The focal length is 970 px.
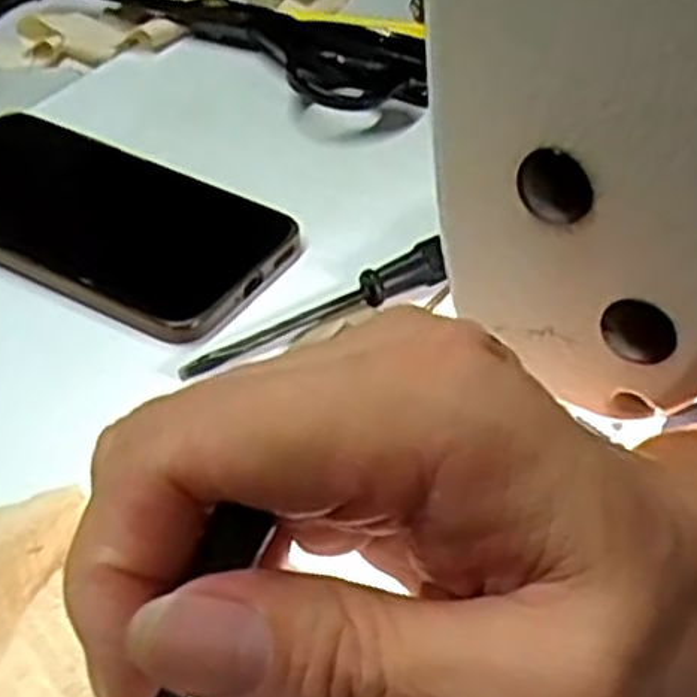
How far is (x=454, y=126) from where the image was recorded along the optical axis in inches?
7.95

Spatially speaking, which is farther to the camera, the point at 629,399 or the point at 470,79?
the point at 629,399

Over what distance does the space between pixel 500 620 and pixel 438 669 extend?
12mm

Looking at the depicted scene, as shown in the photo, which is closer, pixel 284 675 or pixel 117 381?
pixel 284 675

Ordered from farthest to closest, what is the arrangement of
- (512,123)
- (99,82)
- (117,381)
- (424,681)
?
(99,82) → (117,381) → (512,123) → (424,681)

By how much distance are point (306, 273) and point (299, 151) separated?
3.21 inches

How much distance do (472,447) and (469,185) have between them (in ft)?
0.277

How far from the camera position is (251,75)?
0.499 metres

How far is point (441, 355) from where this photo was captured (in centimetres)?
14.2

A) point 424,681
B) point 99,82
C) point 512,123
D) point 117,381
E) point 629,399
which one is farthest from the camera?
point 99,82

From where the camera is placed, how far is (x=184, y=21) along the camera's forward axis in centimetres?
52.5

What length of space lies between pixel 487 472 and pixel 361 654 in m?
0.032

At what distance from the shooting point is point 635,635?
13.6 centimetres

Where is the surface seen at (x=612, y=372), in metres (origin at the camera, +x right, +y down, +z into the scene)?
(0.057, 0.006, 0.213)

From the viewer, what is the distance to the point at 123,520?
137 mm

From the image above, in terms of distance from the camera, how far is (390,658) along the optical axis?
13.6 centimetres

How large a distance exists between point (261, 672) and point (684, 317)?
110 millimetres

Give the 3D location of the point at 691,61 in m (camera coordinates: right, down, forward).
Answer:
(0.055, -0.045, 0.166)

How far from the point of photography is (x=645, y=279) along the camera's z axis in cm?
19.4

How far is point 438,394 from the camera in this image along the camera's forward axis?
0.139m

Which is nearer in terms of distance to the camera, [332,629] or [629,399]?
[332,629]

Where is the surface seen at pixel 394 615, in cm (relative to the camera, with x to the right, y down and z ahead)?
(0.7, 4.0, 14.1)

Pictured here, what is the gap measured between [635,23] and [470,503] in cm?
8.4
